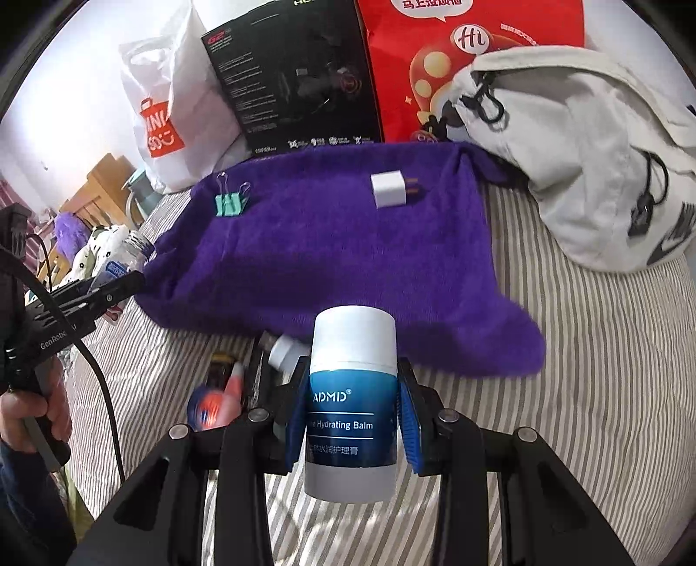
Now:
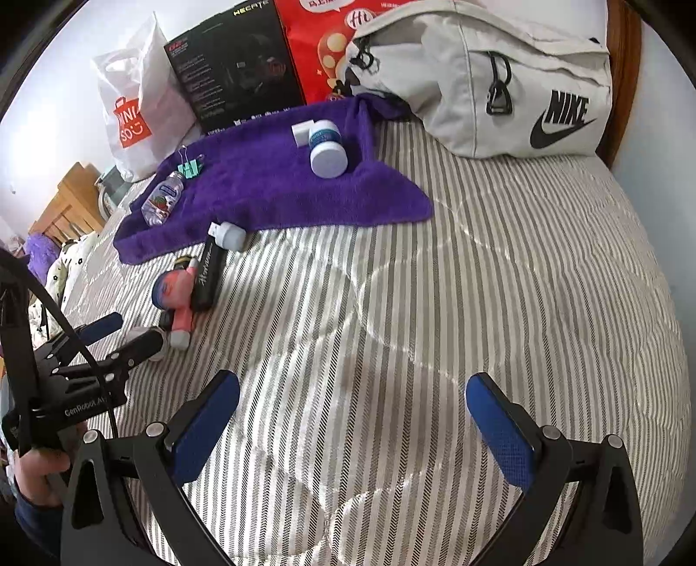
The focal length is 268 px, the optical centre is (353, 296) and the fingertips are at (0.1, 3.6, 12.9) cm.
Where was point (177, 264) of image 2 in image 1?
[216, 363]
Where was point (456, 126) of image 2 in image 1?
[587, 235]
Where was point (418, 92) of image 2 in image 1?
[551, 174]
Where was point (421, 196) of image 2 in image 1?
[538, 339]
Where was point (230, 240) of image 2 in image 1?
[289, 364]
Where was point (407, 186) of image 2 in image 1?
[528, 328]
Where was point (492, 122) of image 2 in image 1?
[626, 241]
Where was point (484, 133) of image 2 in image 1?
[613, 250]
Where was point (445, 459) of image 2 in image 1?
out of view
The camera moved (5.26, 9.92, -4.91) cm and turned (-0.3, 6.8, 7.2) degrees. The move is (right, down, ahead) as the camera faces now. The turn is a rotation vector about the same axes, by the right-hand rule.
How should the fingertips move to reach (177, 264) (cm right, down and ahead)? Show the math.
Match in image 1: (216, 363)
Lens distortion: too large to triangulate
Depth ~ 22.7 cm
Right of the camera ~ -17.8 cm
Down from the camera ~ -3.2 cm
Offset = (right, down, depth) - fingertips = (-17.8, -3.2, 22.7) - (0.1, 3.6, 12.9) = (-17.9, -6.8, 9.8) cm
Between the fingers? no
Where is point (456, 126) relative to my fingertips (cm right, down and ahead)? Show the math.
Match in image 1: (587, 235)
Lens distortion: too large to triangulate
Depth ~ 21.5 cm
Right of the camera ~ 10.3 cm
Down from the camera ~ -17.1 cm
Offset = (right, down, depth) - fingertips = (10.3, -17.1, 21.5) - (0.1, 3.6, 12.9) = (10.2, -20.7, 8.6) cm
Between the fingers? no
